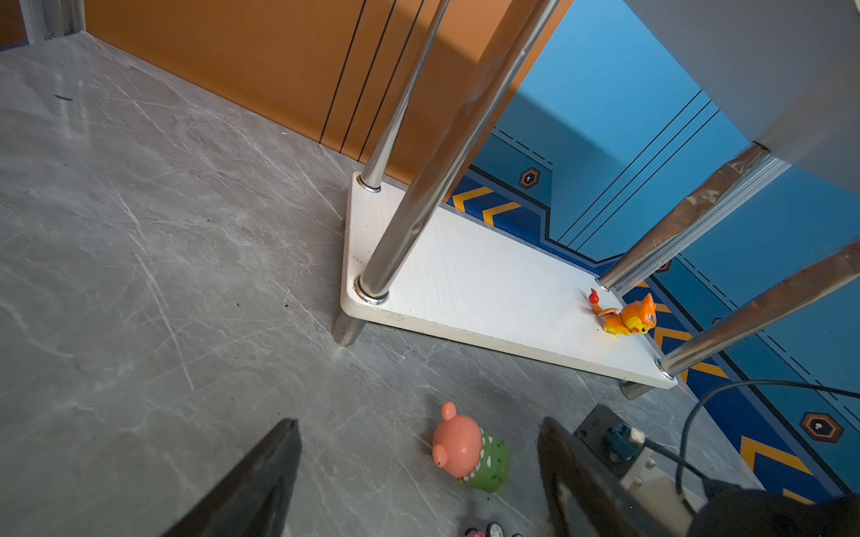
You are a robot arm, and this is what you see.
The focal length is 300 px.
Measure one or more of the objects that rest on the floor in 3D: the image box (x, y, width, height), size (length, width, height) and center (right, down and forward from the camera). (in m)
- pink and green toy: [433, 402, 77, 91]; [0.065, 0.032, 0.040]; [0.025, 0.141, 0.244] m

